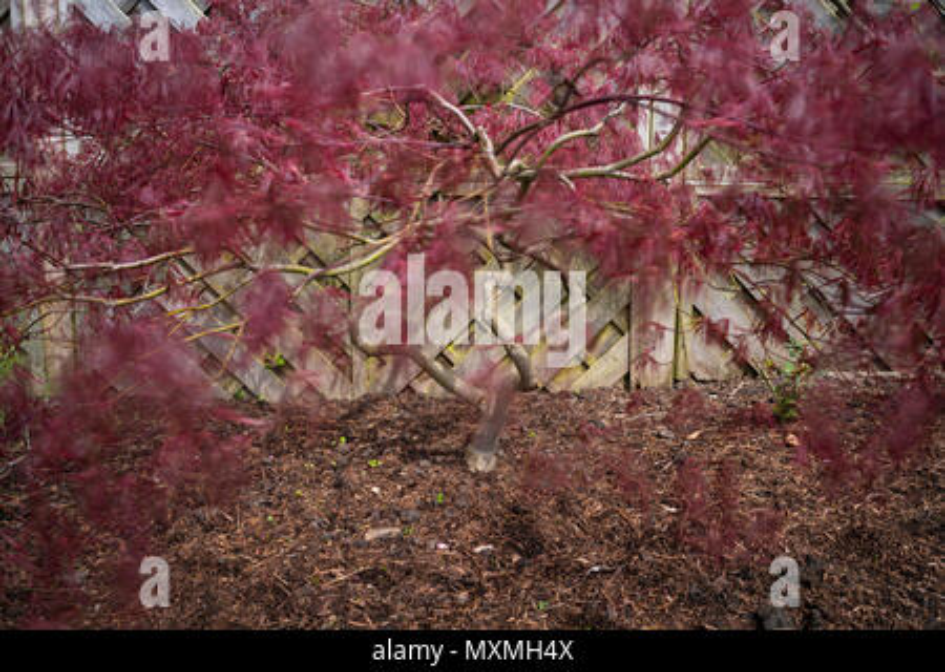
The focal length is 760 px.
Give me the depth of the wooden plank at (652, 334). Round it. 6 ft.
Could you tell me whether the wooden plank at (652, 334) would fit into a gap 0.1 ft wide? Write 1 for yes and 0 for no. 0
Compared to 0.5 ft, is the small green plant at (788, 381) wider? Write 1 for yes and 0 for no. 0
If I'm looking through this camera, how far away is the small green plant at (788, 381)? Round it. 6 ft.
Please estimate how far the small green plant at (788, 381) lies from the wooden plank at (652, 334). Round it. 1 ft.
